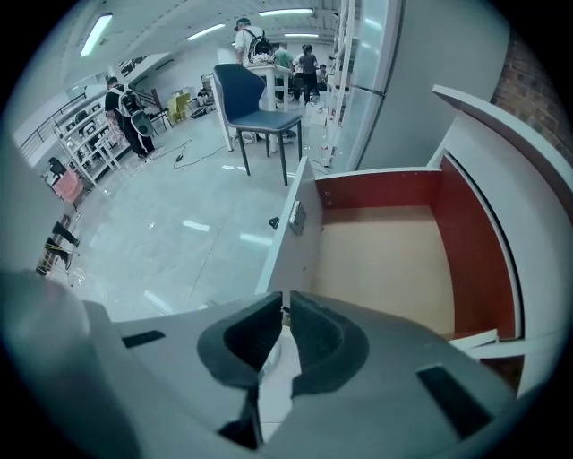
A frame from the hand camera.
- How far is point (211, 150) from the blue chair located at (260, 113), in mm? Spell it out.
- eight hundred forty-six millimetres
- How far is point (179, 187) from point (205, 124), in mm? Spell it out.
- one thousand nine hundred forty-nine millimetres
- How far is point (255, 167) from point (224, 158), in mm? Spell it out.
- four hundred five millimetres
- How far is point (267, 147) from point (201, 119), in mm? Spell it out.
- two thousand five hundred fifty-six millimetres
- depth check: point (267, 147) beyond the blue chair located at (260, 113)?
- yes
- Estimate the distance between the camera and point (205, 124). Answer in mm. Spell it out.
- one thousand nine hundred fifty millimetres
- Is point (255, 167) nearer to the point the photo was taken from than point (201, 119)?
- yes
